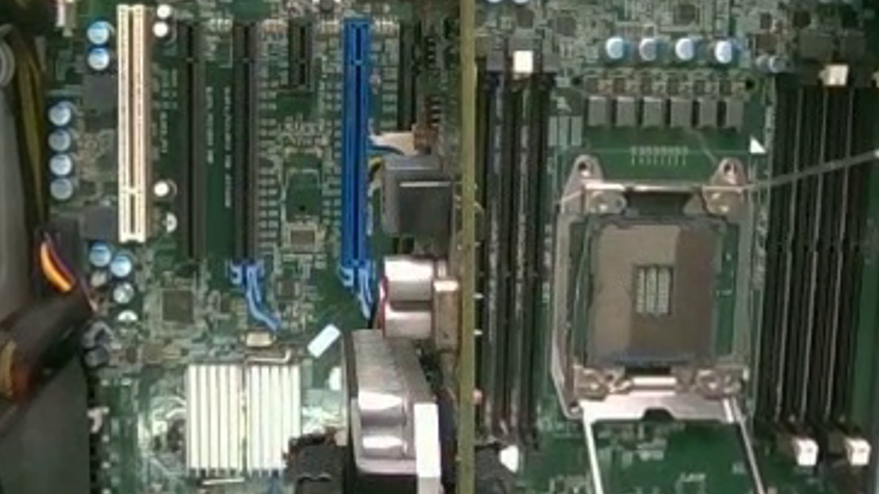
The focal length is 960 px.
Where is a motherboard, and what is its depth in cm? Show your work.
Location: (684, 54)
Endpoints: (51, 191), (876, 216)
Apparent size = sqrt((876 - 51)**2 + (216 - 191)**2) = 825 px
Physical size ~ 31.5 cm
Depth = focal length * physical size / apparent size = 960 * 31.5 / 825 = 36.7 cm
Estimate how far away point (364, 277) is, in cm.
35.9
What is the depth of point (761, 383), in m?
0.37
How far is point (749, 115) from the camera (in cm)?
36.3
